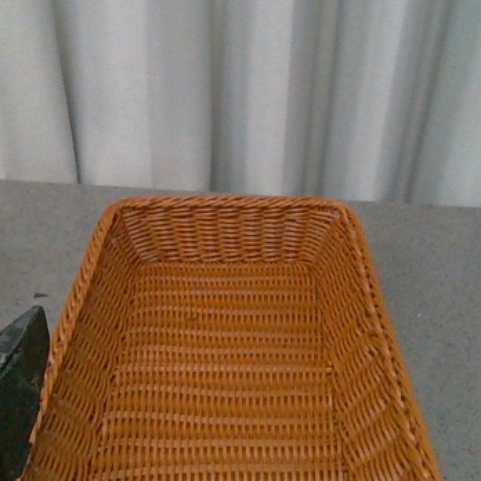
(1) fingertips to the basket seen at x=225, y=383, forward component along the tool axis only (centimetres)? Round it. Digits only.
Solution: 22
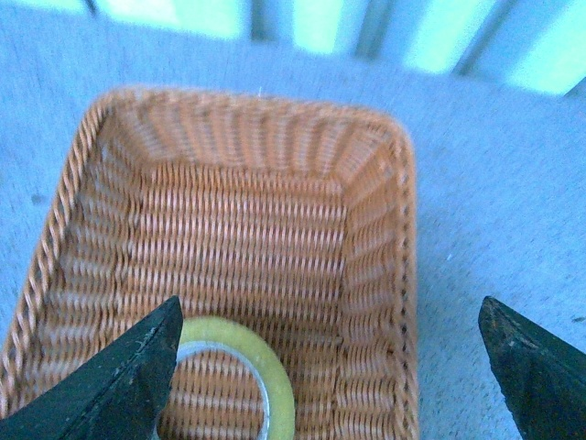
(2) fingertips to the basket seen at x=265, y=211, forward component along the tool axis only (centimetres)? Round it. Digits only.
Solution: 19
